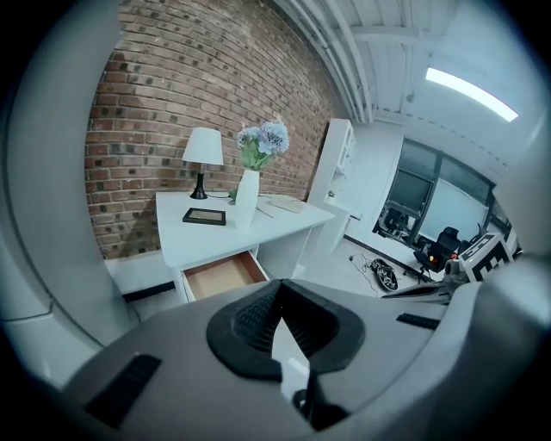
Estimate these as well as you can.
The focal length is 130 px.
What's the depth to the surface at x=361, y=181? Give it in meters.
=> 2.38 meters.
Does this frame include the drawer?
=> Yes.
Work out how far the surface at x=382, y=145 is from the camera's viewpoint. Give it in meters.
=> 2.03 meters.
